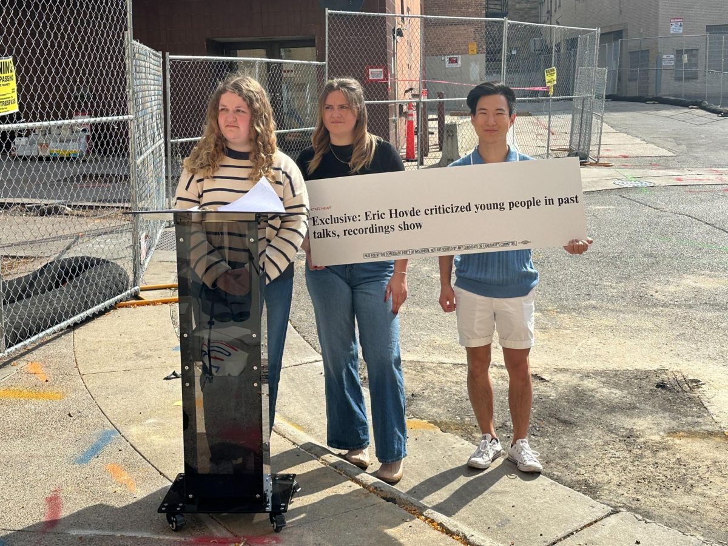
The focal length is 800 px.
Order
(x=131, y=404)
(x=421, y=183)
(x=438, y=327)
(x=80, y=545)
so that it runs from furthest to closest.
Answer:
(x=438, y=327)
(x=131, y=404)
(x=421, y=183)
(x=80, y=545)

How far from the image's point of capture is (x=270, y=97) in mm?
17359

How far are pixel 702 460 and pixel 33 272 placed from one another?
5326mm

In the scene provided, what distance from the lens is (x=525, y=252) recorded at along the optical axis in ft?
13.2

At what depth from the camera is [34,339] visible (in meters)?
5.45

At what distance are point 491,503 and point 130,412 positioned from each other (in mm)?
2101

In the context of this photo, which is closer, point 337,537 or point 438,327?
point 337,537

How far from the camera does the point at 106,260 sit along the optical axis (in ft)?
23.0

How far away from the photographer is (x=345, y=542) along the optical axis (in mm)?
3270

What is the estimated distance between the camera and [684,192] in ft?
43.0

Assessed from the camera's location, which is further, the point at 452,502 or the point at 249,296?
the point at 452,502

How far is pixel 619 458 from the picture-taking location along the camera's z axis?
14.2 ft

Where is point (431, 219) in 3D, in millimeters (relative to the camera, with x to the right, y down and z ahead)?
(326, -258, 3881)

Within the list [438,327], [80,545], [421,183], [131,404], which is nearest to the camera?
[80,545]

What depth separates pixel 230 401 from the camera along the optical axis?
130 inches

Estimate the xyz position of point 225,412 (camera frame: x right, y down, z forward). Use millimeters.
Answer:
(-572, 574, 3295)

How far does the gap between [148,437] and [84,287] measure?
2.43 meters

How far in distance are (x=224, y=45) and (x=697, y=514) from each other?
16970mm

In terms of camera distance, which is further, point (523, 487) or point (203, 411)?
point (523, 487)

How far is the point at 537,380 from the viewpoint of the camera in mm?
5430

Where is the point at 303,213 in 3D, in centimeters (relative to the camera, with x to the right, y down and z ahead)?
(-26, -26, 347)

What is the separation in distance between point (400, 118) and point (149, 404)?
48.4 ft

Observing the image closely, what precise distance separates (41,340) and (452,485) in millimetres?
3288
